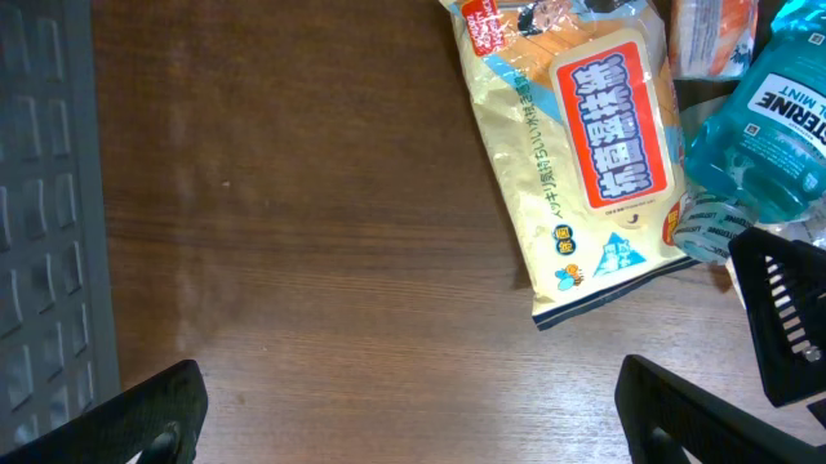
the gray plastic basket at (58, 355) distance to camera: 8.8 inches
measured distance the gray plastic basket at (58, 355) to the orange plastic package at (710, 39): 15.5 inches
